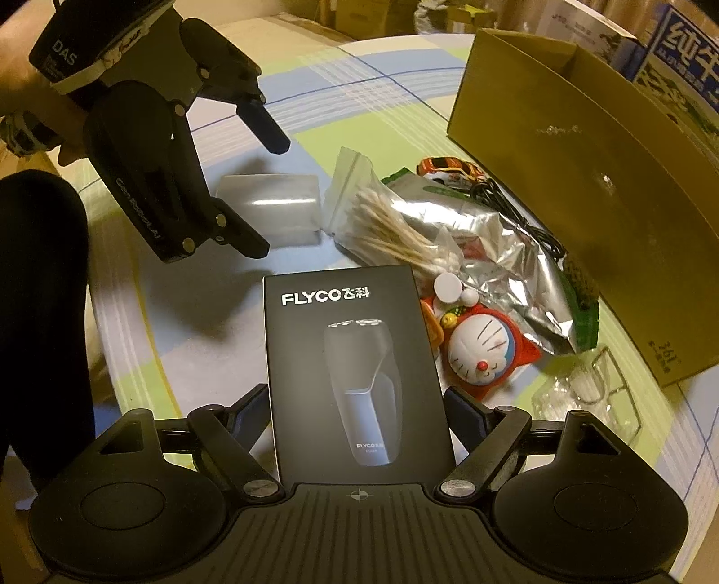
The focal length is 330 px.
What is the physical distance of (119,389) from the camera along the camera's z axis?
174mm

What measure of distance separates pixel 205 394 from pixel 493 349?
16.5cm

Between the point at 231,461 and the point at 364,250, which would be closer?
the point at 231,461

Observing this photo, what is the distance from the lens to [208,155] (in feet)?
0.877

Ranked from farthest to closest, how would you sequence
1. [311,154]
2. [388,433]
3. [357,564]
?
[311,154] → [388,433] → [357,564]

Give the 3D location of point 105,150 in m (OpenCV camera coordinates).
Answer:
(-0.101, -0.064, 0.095)

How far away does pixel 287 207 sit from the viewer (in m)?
0.219

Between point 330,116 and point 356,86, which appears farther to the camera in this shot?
point 356,86

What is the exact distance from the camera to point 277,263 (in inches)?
8.82

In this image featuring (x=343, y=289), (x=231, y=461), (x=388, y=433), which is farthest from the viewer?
(x=343, y=289)

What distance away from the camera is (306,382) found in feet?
0.414

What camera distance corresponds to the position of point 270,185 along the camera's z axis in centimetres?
22.2

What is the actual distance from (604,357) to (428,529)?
250mm

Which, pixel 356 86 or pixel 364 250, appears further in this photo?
pixel 356 86

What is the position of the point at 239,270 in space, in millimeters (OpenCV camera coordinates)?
(-82, -28, 219)

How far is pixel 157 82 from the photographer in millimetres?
112

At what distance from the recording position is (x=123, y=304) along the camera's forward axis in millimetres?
199

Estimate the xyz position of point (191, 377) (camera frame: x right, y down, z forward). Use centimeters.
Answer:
(-10.2, 4.0, 18.4)

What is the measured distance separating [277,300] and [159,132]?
0.097 metres

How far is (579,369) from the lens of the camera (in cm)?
20.8

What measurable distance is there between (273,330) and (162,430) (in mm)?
66

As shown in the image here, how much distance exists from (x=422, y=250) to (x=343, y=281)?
0.066 m

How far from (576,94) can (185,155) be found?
0.828 ft
